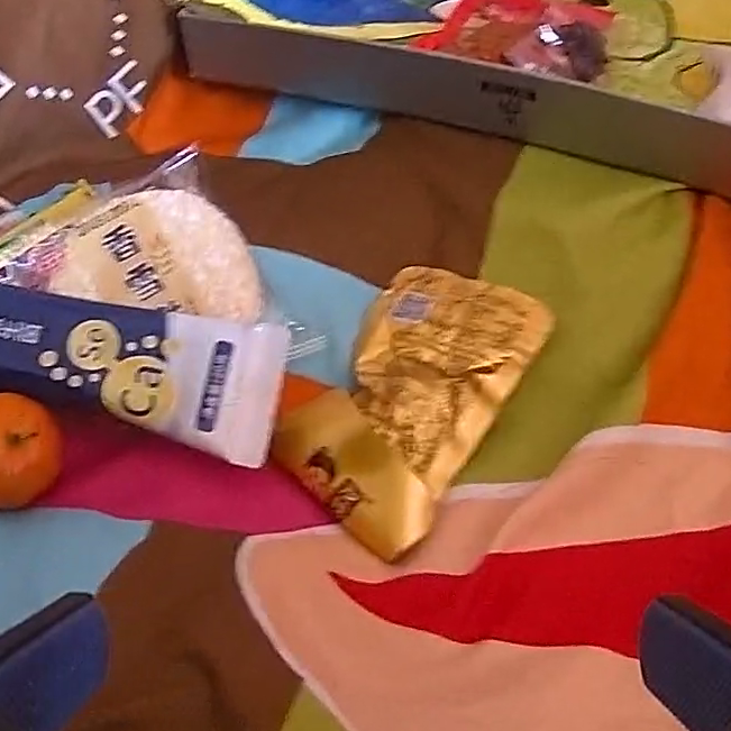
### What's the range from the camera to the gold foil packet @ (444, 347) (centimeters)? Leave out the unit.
27.8

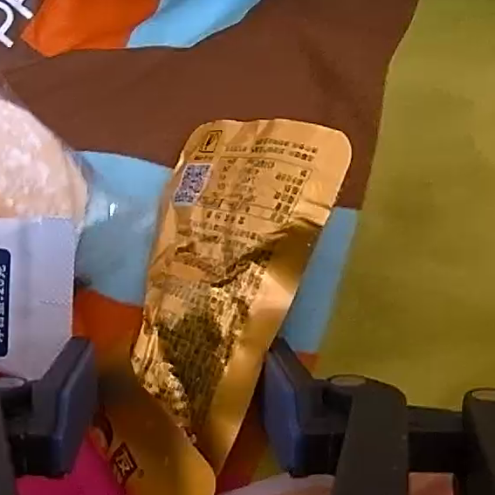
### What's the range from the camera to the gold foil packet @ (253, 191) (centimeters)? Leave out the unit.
14.3

